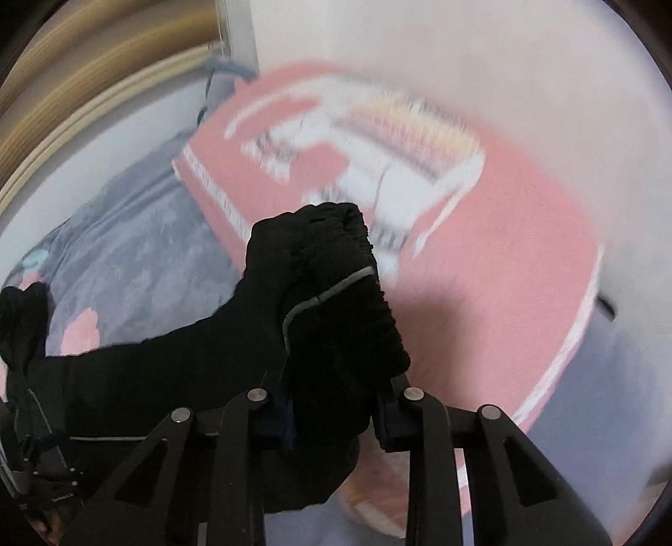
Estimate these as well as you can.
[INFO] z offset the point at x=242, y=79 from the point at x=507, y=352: 279 mm.
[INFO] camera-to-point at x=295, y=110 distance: 286 mm.
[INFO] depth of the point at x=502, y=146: 206 mm.
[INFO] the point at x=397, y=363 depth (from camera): 90 mm.
